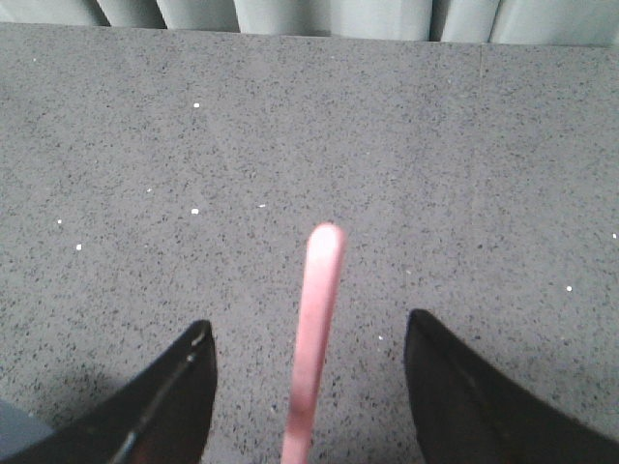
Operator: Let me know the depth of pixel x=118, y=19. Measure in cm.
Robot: 51.2 cm or so.
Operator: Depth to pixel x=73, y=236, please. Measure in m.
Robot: It's roughly 0.369 m from the lens.
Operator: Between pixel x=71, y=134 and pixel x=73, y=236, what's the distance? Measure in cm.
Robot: Roughly 11.2 cm.
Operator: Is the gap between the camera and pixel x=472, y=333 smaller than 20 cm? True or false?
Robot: false
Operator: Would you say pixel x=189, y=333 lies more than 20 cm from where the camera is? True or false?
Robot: false
